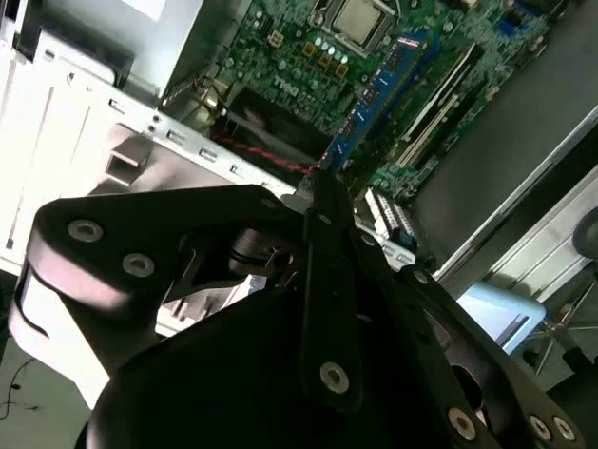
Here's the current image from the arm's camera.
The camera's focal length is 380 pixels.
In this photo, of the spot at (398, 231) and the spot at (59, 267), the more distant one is the spot at (398, 231).
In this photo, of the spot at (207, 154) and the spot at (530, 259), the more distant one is the spot at (530, 259).
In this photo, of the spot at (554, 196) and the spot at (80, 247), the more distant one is the spot at (554, 196).
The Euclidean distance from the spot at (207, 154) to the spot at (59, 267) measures 17.8 cm.
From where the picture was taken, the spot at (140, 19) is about 21.3 cm away.
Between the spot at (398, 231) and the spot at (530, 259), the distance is 29.0 cm.
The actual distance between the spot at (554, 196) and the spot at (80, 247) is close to 28.3 cm.
